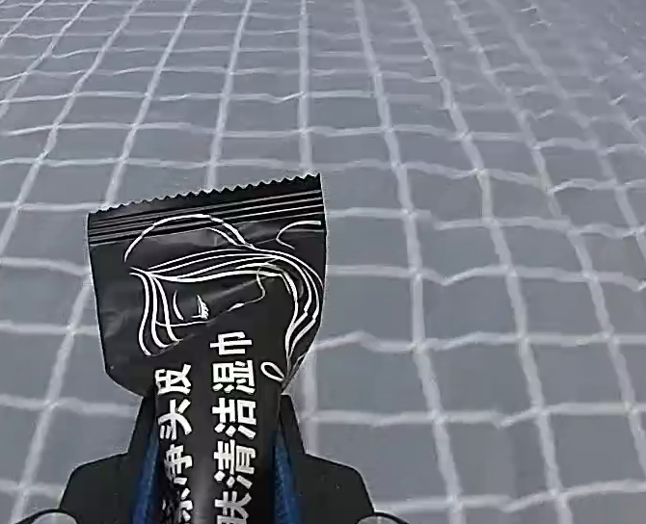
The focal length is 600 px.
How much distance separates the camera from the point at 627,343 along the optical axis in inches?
10.18

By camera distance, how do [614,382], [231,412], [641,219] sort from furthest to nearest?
[641,219]
[614,382]
[231,412]

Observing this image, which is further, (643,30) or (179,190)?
(643,30)

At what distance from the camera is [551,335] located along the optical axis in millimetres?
256

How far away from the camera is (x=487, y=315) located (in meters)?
0.259

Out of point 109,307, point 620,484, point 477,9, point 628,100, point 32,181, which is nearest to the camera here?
point 109,307

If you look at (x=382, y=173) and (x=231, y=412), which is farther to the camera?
(x=382, y=173)

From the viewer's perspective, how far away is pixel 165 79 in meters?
0.379

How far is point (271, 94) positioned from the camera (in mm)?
370

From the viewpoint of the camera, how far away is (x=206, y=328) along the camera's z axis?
0.125 m

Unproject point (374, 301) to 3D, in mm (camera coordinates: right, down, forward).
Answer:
(23, 17, 258)

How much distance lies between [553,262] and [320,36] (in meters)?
0.267

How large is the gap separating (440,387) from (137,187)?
7.08 inches

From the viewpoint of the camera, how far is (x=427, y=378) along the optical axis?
0.764 feet

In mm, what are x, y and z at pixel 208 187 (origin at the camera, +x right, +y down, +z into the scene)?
(-58, -39, 299)

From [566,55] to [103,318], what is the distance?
483mm

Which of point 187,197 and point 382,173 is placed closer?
point 187,197

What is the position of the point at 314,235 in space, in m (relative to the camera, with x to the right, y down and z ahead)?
(-0.002, -0.006, 0.144)

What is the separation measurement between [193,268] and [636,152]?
1.152 feet

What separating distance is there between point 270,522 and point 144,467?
2.4 cm

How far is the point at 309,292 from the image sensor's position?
135mm

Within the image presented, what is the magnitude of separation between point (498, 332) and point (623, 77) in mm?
338

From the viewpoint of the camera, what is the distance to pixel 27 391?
0.678ft
